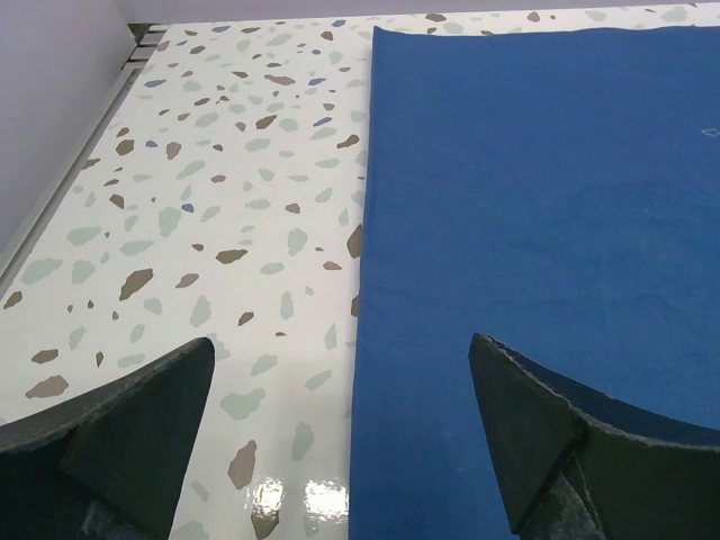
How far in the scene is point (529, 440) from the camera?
0.100 meters

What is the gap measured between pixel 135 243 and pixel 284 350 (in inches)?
5.19

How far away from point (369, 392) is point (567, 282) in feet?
0.408

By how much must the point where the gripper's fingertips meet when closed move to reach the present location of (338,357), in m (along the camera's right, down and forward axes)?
(-0.007, 0.019, 0.080)

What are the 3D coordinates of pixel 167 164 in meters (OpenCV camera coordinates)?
(-0.150, -0.081, 0.326)

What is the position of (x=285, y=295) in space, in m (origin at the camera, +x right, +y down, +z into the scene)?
(-0.047, 0.012, 0.252)

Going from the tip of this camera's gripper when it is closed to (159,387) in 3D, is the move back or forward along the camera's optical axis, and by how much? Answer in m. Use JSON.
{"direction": "back", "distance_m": 0.041}

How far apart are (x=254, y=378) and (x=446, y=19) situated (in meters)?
0.392

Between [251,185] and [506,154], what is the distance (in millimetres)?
179

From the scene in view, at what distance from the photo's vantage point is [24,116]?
34.3cm

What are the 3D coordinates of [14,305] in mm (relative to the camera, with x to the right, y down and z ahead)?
(-212, 19, 259)

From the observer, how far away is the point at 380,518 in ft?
0.591

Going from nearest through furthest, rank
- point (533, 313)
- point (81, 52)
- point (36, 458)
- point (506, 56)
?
1. point (36, 458)
2. point (533, 313)
3. point (506, 56)
4. point (81, 52)

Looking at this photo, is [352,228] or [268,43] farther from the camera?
[268,43]

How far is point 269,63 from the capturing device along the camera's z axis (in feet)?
1.311

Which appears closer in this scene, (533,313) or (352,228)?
(533,313)

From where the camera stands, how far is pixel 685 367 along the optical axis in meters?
0.209

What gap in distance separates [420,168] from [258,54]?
8.76 inches

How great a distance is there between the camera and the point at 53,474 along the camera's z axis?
0.071m

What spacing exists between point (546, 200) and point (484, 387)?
0.180m

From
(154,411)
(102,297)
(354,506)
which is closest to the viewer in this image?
(154,411)

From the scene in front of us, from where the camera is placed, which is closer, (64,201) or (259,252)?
(259,252)

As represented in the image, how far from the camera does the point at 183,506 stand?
0.626ft

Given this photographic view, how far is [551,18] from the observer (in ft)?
1.376

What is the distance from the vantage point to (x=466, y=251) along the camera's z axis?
0.257m

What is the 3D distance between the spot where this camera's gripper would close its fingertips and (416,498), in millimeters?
84

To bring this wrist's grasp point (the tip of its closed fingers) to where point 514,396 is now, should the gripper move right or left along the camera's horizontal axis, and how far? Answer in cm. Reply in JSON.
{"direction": "right", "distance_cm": 4.5}
